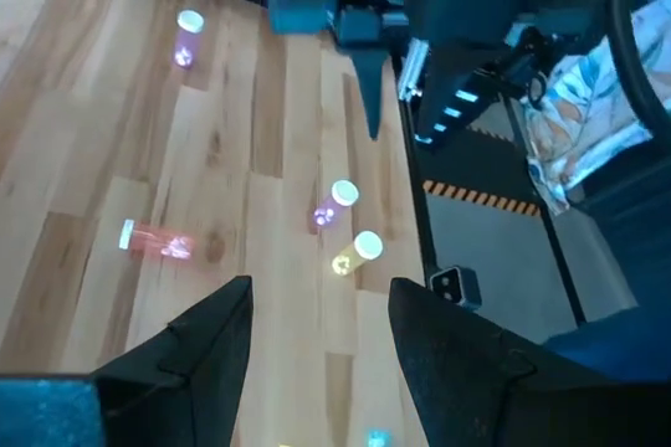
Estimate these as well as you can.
**Question:** Copying the photo's arrangement of the pale round cap located at 191,20 and the white cap located at 368,242 onto a shelf, which side would the pale round cap located at 191,20 occupy, left or right?
**Answer:** left

**Question:** The pale round cap located at 191,20 lands on which side, left or right, if the image is flipped top-to-bottom?
**Answer:** left

